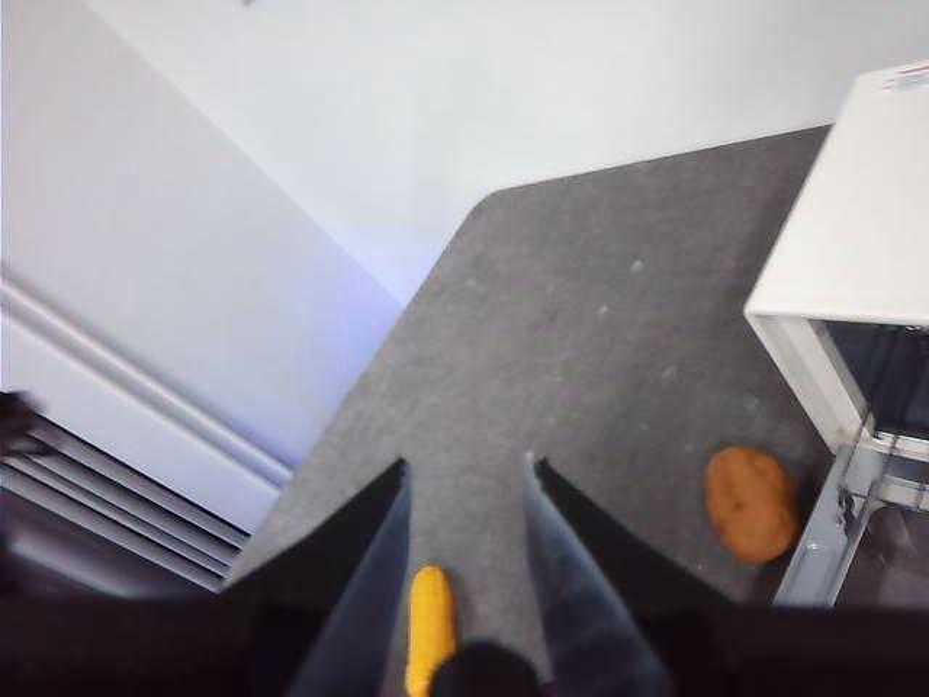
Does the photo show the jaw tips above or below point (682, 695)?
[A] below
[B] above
B

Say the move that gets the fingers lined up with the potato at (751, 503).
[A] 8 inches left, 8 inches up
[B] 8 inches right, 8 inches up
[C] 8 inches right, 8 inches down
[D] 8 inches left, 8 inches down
C

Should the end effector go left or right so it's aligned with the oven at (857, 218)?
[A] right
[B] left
A

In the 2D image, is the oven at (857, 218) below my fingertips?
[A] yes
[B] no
B

